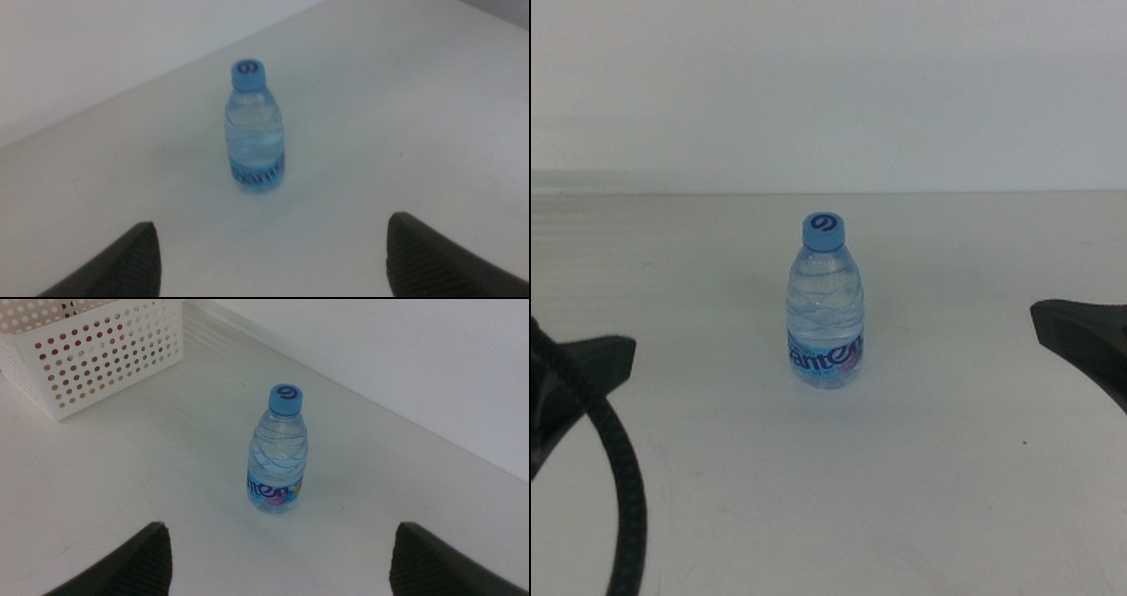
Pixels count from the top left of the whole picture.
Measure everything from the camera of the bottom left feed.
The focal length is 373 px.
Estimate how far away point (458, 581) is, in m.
0.082
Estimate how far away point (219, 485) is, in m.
0.476
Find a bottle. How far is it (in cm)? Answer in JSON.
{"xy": [280, 448], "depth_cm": 36.1}
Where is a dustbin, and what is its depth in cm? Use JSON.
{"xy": [90, 349], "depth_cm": 49.0}
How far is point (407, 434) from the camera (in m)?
0.557
